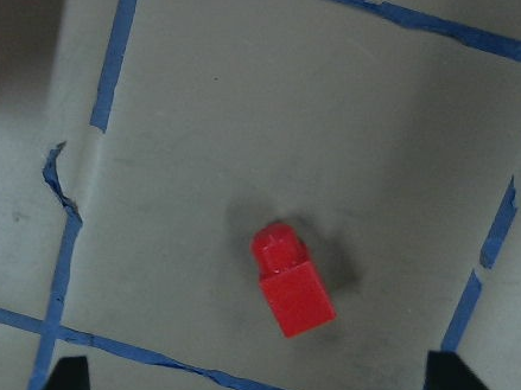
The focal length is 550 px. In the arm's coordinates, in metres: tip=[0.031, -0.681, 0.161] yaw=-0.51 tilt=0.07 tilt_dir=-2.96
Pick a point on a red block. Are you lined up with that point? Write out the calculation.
Red block: at (294, 289)
Going straight down, the gripper lands at: (250, 222)
Offset right in the image ≈ 0.024 m
Offset up in the image ≈ -0.030 m
Image right, in the arm's axes = (cos(yaw), sin(yaw)) = (cos(-0.51), sin(-0.51)) = (0.873, -0.488)
Image up, in the arm's axes = (-sin(yaw), cos(yaw)) = (0.488, 0.873)
Move = offset right · image right + offset up · image up = 0.024 · (0.873, -0.488) + (-0.030) · (0.488, 0.873) = (0.006, -0.038) m
New position = tip + move = (0.031, -0.681) + (0.006, -0.038) = (0.037, -0.719) m
Length of the move = √(0.006² + (-0.038)²) = 0.038 m
Lined up (within 0.02 m)? 0.038 ≥ 0.02, so no
